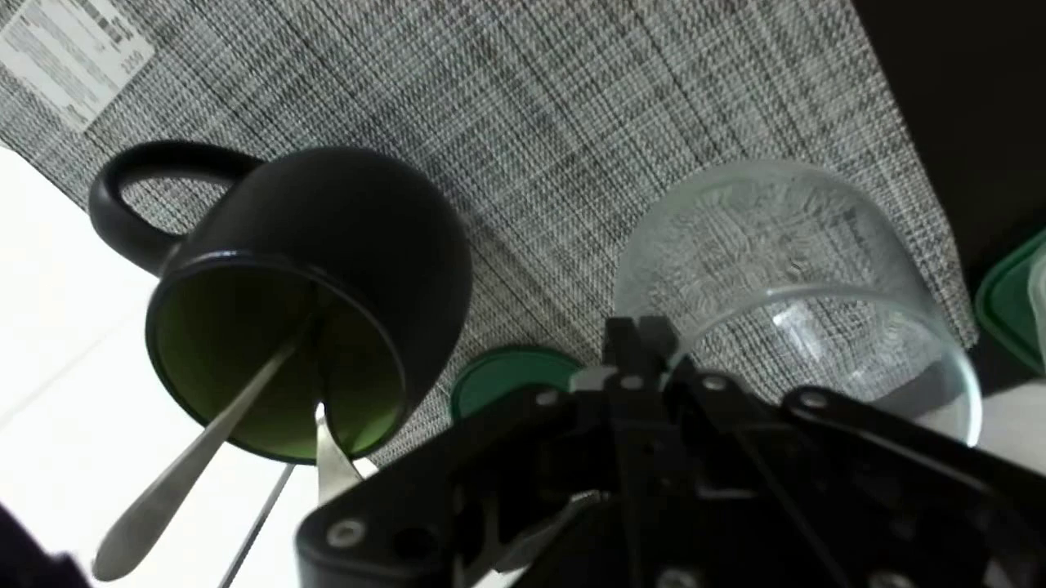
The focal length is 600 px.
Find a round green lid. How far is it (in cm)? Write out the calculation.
Position in the image: (503, 376)
Endpoints: (451, 392), (570, 357)
Span in pixels = sqrt((570 - 451)**2 + (392 - 357)**2) = 124 px
True span ~ 7.1 cm
Distance = focal length * true span / span in pixels = 600 * 7.1 / 124 = 34.4 cm
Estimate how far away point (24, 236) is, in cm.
30.7
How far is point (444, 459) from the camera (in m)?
0.101
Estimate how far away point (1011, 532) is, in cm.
9.0
